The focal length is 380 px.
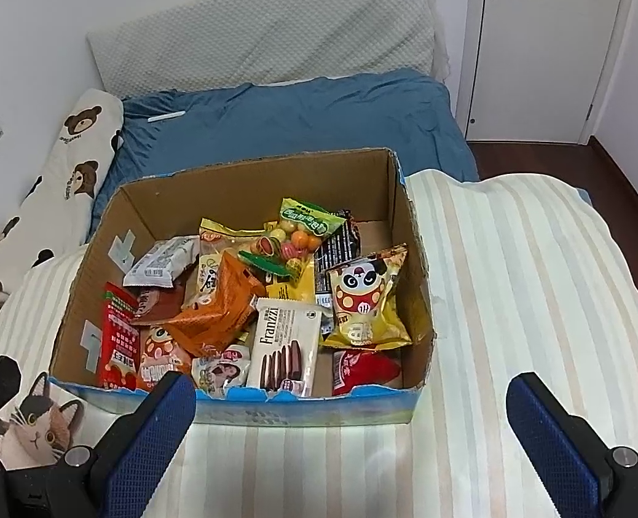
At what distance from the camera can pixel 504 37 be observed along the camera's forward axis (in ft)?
4.74

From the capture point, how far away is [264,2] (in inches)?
50.63

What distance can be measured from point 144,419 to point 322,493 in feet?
1.01

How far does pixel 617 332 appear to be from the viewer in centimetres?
34.9

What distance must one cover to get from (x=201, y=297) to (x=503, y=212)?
0.41 m

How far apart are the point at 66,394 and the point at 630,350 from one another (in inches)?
28.35

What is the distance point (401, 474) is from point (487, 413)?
109mm

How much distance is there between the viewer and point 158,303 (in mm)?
451

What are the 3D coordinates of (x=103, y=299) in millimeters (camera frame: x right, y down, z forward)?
(-268, 48, 410)

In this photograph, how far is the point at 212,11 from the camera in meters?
1.29

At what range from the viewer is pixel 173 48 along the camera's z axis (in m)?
1.38

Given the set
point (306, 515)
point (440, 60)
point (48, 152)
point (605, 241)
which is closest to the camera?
point (306, 515)

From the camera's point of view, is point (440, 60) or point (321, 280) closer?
point (321, 280)

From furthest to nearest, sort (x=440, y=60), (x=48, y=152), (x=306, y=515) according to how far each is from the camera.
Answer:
(x=440, y=60)
(x=48, y=152)
(x=306, y=515)

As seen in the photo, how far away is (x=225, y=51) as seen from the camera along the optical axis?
1.42m

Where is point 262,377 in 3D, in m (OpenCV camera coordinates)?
(-0.059, 0.119, 0.366)

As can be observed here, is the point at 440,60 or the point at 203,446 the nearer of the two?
the point at 203,446

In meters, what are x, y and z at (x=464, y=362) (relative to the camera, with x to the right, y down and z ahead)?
(0.155, 0.112, 0.373)

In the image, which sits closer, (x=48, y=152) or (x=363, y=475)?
(x=363, y=475)

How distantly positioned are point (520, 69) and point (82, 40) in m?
2.08

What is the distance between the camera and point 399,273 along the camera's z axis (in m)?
0.37

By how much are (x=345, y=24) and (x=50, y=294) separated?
1457 mm

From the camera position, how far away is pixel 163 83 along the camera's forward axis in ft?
4.88
